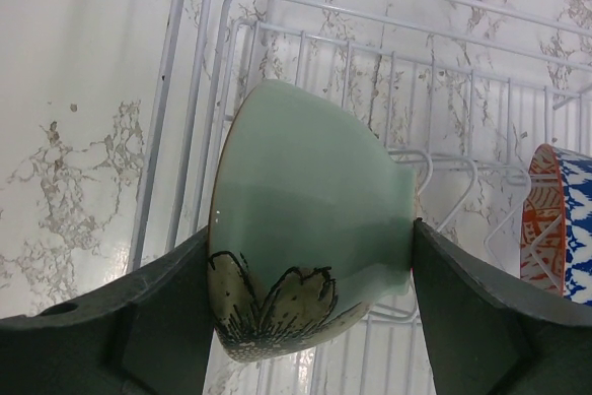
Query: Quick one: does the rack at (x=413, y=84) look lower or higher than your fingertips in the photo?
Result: higher
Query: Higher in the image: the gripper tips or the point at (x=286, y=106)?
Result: the point at (x=286, y=106)
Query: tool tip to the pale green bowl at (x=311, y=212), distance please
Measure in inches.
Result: 1.1in
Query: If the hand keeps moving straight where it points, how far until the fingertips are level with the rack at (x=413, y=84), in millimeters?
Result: 155mm
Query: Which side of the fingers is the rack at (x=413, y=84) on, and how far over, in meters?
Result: 0.068m right
